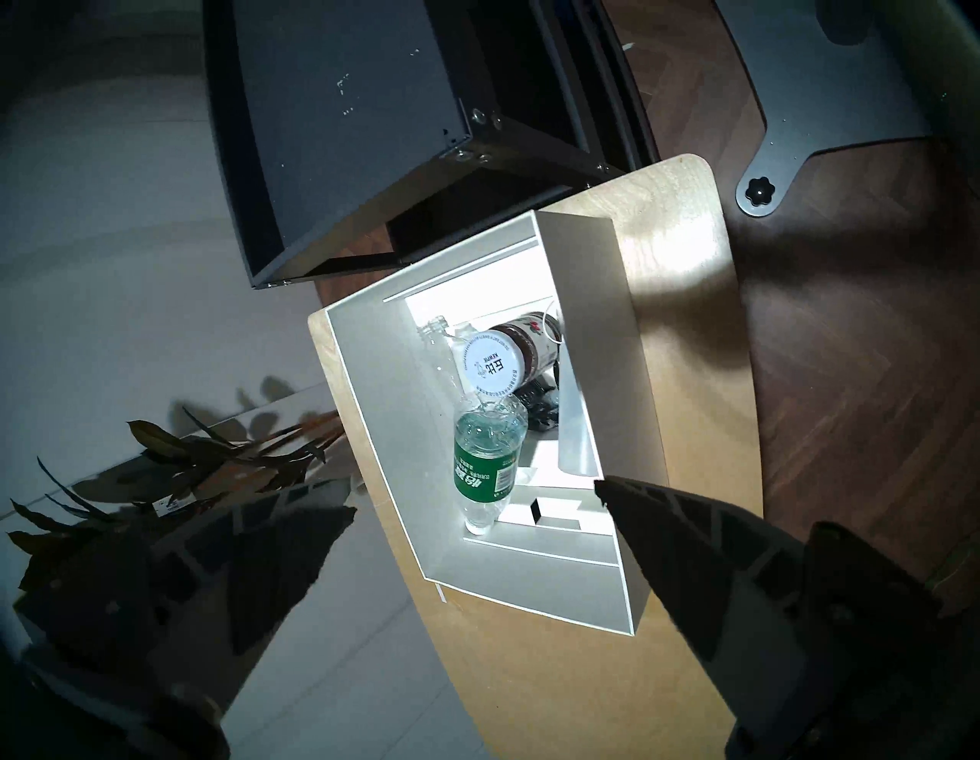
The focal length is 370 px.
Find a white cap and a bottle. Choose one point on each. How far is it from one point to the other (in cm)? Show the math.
White cap: pixel (491, 357), depth ≈ 29.7 cm
Bottle: pixel (491, 428), depth ≈ 30.3 cm
Offset in the image plane ≈ 5.8 cm
Depth offset = 30.3 - 29.7 = 0.6 cm
Distance = √(offset in the image plane² + depth offset²) = √(5.8² + 0.6²) = 5.8 cm
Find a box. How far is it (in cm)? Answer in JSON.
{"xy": [569, 568], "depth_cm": 32.3}
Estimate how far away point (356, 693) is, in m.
1.574
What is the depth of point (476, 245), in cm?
23.7
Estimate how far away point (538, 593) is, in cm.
30.3
